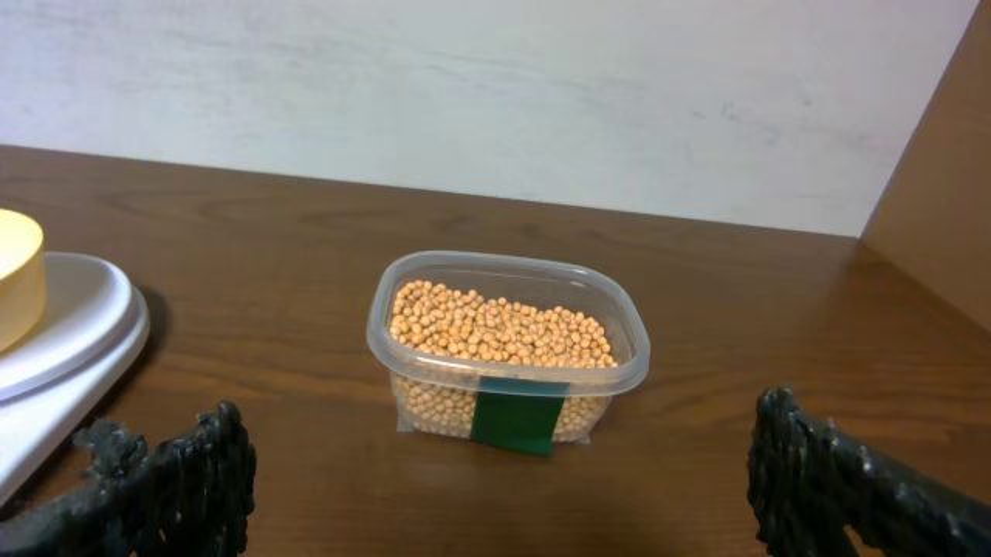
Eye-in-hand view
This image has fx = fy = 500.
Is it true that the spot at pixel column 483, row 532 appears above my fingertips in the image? No
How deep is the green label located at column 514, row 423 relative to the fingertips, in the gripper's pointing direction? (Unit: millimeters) 146 millimeters
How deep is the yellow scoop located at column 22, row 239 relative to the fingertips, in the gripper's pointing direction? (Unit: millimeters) 183 millimeters
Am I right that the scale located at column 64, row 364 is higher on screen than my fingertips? Yes
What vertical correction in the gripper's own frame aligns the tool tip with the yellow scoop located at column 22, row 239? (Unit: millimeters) 24 millimeters down
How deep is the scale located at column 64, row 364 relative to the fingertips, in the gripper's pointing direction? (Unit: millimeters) 150 millimeters
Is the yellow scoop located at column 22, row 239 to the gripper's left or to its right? Left
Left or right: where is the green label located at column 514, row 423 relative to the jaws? Right
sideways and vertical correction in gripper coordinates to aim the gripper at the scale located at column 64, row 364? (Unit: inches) 9.1 inches left, 3.3 inches down
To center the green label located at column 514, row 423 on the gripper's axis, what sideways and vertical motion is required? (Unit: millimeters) 12 millimeters right, 117 millimeters down
